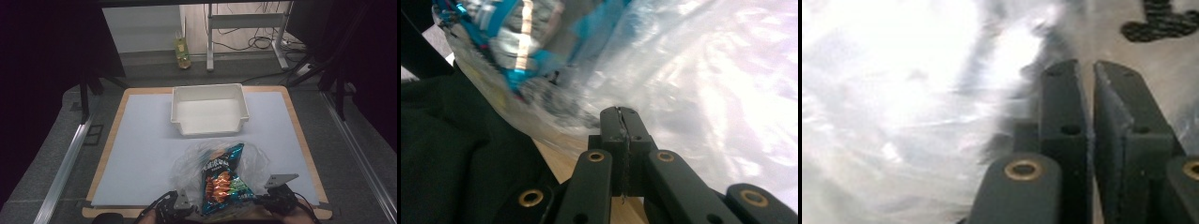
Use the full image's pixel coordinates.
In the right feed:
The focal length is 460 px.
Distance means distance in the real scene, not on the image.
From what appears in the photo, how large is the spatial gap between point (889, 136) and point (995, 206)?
0.088 meters

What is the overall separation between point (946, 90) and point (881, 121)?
0.023 m

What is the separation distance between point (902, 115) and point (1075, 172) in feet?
0.271

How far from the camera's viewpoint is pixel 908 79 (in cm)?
15.4

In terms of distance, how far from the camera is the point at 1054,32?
141mm

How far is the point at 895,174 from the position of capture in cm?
14.6

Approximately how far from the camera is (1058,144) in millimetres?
82

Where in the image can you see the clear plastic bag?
(870, 36)

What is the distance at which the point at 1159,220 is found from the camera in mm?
78

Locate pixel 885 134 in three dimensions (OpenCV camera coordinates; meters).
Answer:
(-0.036, 0.007, 0.150)

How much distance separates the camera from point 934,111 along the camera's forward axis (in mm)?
149

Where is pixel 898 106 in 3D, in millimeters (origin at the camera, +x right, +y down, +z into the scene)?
(-32, -2, 152)

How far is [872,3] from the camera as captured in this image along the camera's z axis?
154 millimetres

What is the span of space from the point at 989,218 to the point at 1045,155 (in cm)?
2.1

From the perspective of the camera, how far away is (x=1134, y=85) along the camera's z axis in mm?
94
